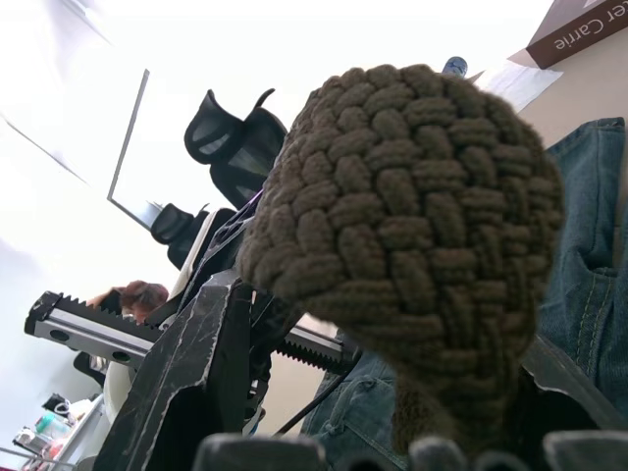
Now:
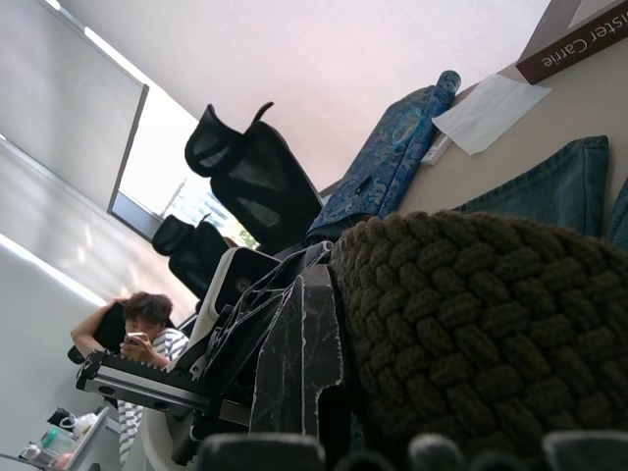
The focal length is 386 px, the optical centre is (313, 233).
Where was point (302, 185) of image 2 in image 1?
hidden
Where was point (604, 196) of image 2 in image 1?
[619, 180]
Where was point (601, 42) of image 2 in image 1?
[618, 23]
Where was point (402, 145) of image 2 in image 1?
hidden
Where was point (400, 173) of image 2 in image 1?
hidden
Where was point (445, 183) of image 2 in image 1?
hidden
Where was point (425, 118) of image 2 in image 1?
hidden
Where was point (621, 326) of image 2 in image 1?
on the gripper
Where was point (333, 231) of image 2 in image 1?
hidden
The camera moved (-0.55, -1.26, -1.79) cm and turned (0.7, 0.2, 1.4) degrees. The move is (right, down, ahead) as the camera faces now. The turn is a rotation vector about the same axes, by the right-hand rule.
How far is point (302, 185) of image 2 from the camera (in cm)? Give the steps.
In image 1: hidden, so can't triangulate
Depth ≈ 109.2 cm
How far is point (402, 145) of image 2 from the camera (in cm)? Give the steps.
In image 1: hidden, so can't triangulate
Depth ≈ 66.9 cm
